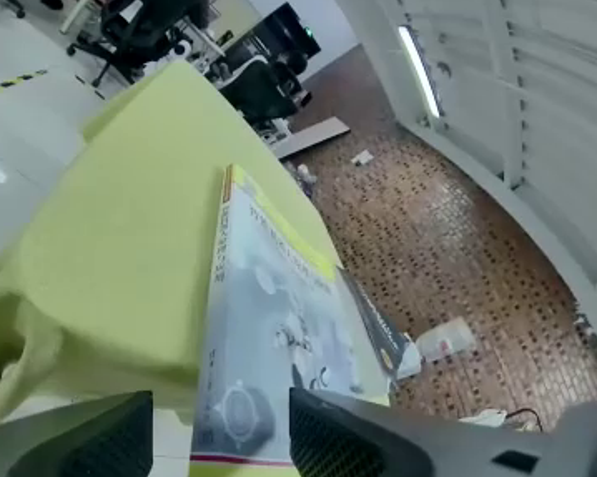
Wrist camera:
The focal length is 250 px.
camera depth of the spot at pixel (310, 416) (mm) = 73
the spot at pixel (130, 148) depth from viewpoint (mm) = 140
the spot at pixel (172, 118) camera distance (mm) = 226
more remote of the spot at pixel (24, 145) and the spot at pixel (238, 110) = spot at pixel (238, 110)
